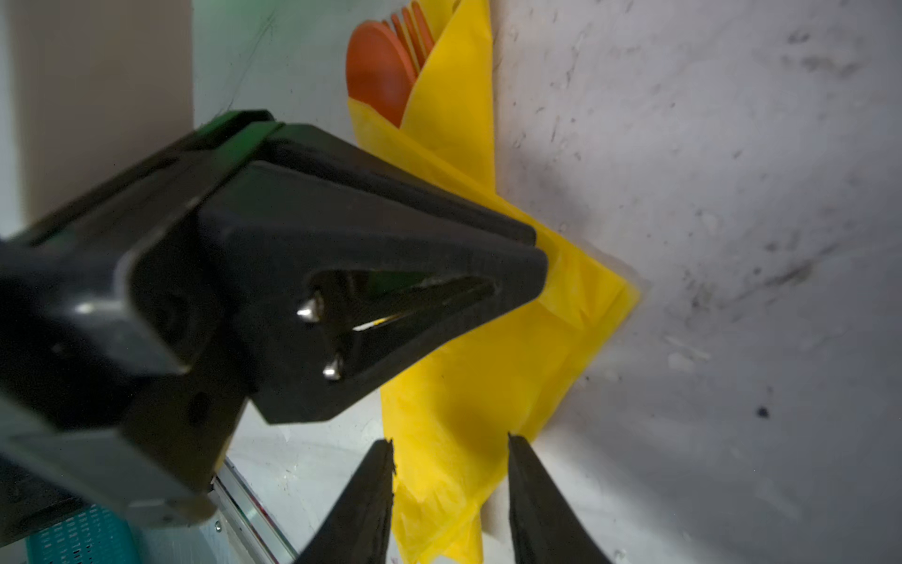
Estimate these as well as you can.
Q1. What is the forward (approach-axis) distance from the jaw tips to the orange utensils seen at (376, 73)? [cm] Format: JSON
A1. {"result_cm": 7.3}

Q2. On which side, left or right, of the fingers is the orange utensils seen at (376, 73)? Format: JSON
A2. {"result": "left"}

